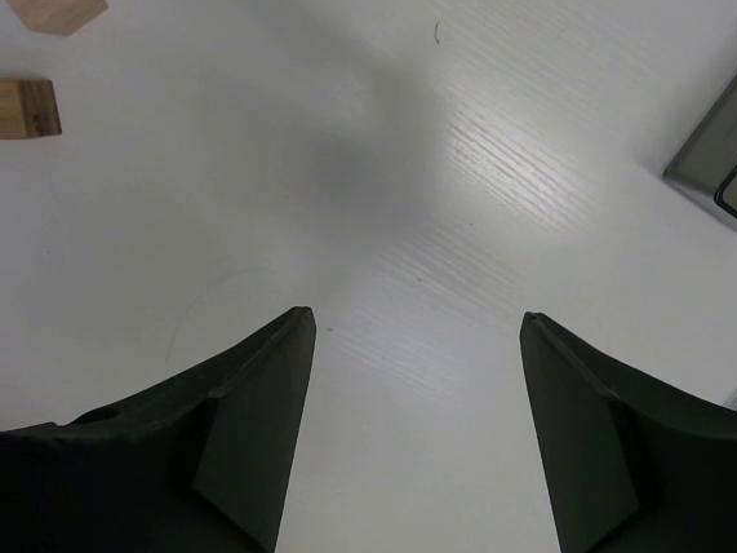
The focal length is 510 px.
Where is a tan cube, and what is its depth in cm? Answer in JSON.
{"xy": [30, 115], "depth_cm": 26.2}
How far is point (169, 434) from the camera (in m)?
0.066
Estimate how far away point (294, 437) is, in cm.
12.7
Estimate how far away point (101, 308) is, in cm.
31.9
